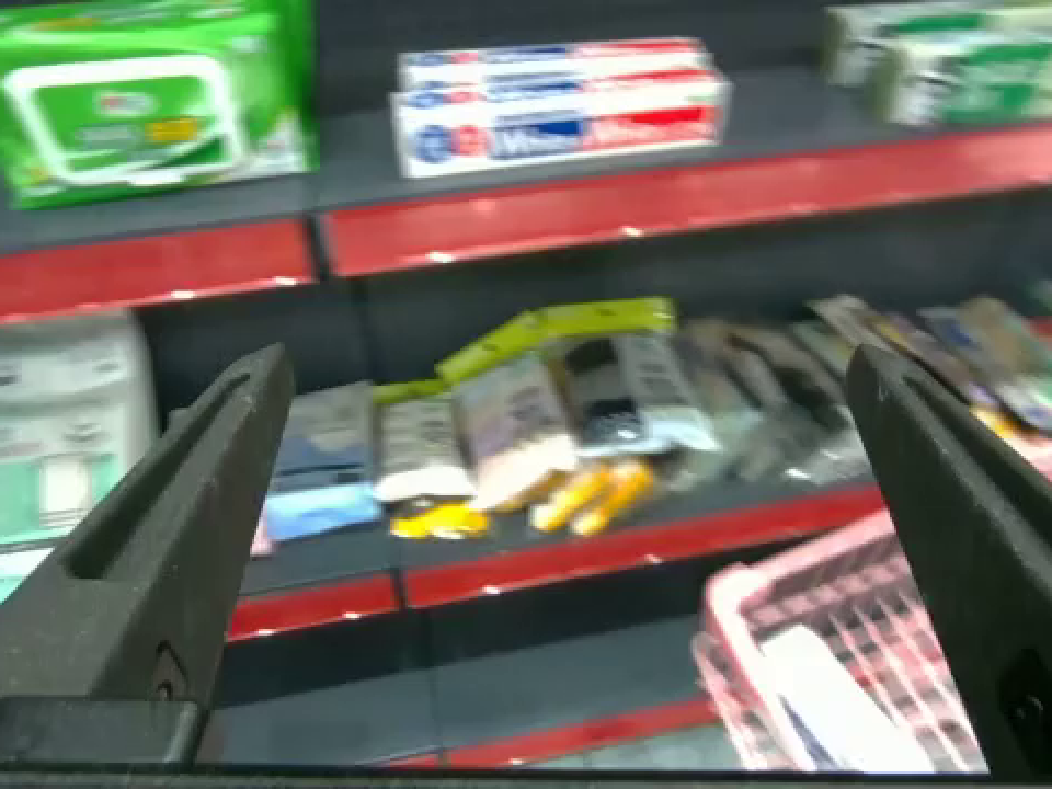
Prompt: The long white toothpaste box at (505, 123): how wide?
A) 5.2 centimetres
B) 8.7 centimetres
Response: A

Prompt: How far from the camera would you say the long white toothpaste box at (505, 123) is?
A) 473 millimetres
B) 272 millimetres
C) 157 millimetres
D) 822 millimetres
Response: A

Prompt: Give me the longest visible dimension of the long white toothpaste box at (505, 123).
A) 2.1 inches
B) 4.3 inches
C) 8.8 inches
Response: C

